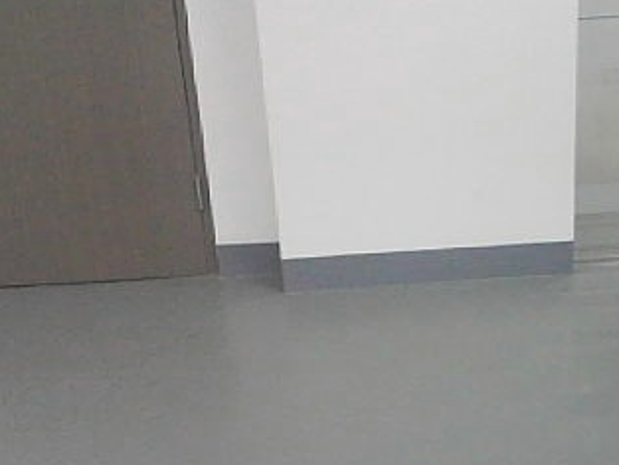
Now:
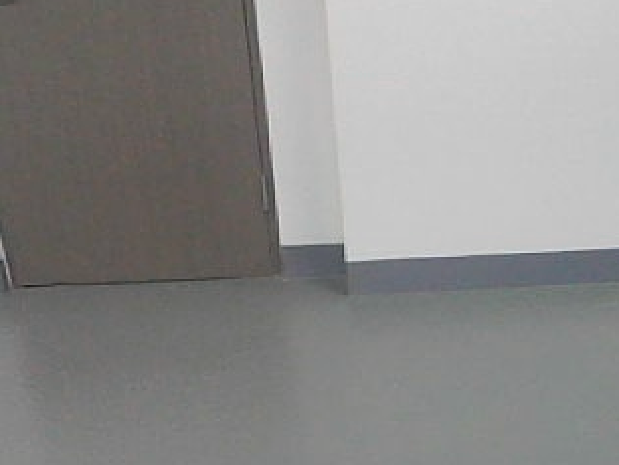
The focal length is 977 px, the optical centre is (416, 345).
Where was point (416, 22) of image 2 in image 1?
[344, 24]
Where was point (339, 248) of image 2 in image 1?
[274, 246]
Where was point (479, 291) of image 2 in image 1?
[413, 286]
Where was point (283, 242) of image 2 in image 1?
[219, 241]
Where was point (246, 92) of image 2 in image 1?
[178, 93]
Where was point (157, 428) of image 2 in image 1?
[95, 423]
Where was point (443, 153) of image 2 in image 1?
[374, 151]
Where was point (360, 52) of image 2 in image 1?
[291, 53]
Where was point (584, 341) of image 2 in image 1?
[513, 330]
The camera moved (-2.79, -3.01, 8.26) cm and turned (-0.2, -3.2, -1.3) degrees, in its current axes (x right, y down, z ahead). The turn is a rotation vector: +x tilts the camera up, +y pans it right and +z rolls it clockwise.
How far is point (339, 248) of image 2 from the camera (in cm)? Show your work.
Same point in image 1: (274, 246)
Lens distortion: small
With the camera's turn undone = (274, 246) rotated by (0.2, 3.2, 1.3) degrees = (332, 241)
Disparity in x = 332 - 339 = -7 px, too small to triangulate
Depth by eye ≈ 327.6 cm
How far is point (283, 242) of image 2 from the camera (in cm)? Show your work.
Same point in image 1: (219, 241)
Lens distortion: small
With the camera's turn undone = (219, 241) rotated by (0.2, 3.2, 1.3) degrees = (278, 235)
Disparity in y = 235 - 242 = -7 px, too small to triangulate
Depth by eye ≈ 326.6 cm
